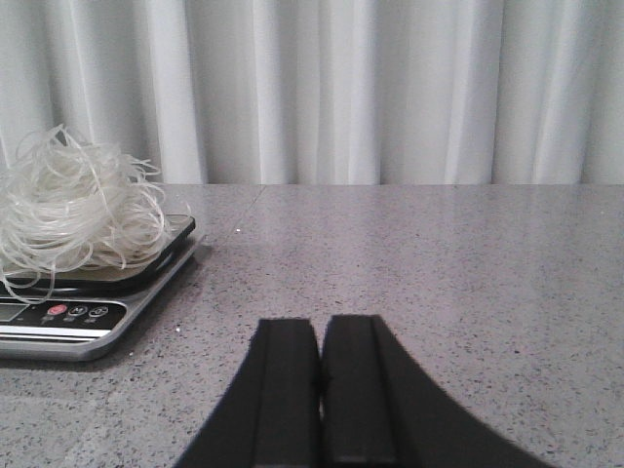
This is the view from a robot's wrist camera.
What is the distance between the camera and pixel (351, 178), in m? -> 0.722
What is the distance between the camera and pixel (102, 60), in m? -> 0.697
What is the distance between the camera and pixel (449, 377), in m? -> 0.291
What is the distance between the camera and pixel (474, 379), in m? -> 0.288
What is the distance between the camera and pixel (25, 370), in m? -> 0.300
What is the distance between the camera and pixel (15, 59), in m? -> 0.704
